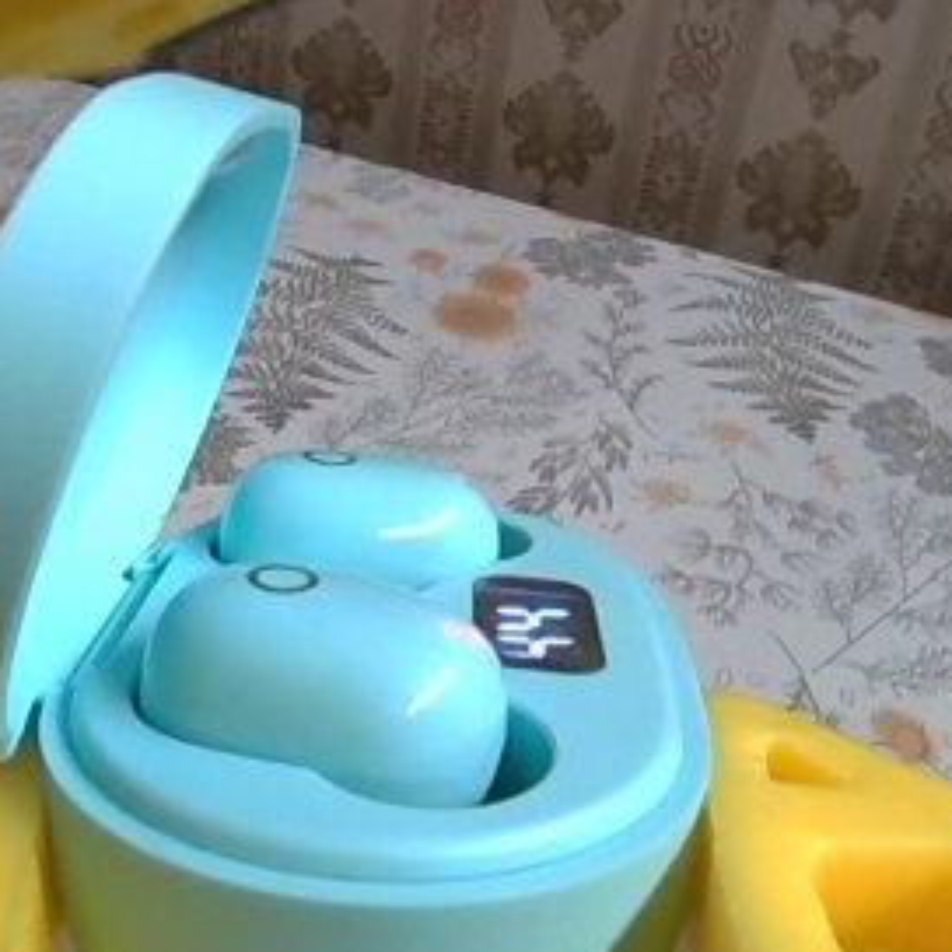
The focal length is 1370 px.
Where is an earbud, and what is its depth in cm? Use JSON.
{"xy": [337, 677], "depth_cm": 7.1}
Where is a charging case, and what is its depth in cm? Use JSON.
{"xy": [327, 950], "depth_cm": 6.4}
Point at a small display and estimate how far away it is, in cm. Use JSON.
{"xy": [537, 624], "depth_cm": 8.9}
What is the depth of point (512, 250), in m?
0.714
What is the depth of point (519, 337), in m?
0.639
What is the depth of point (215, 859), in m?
0.066
